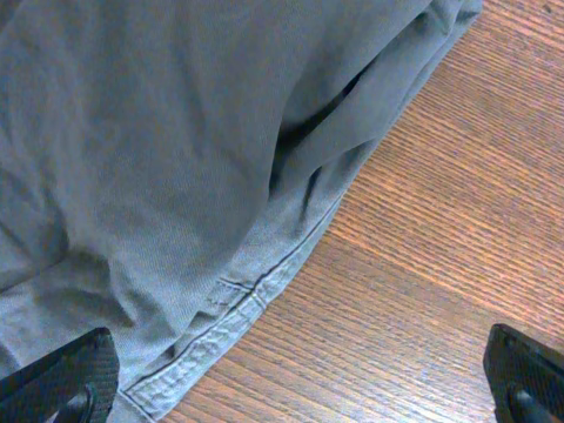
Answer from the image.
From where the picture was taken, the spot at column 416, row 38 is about 13.5 cm away.
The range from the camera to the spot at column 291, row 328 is 16.6 cm.
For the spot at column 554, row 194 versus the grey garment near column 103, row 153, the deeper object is the spot at column 554, row 194.
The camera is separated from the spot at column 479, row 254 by 16.5 cm.
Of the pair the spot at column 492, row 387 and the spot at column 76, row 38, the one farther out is the spot at column 76, row 38.
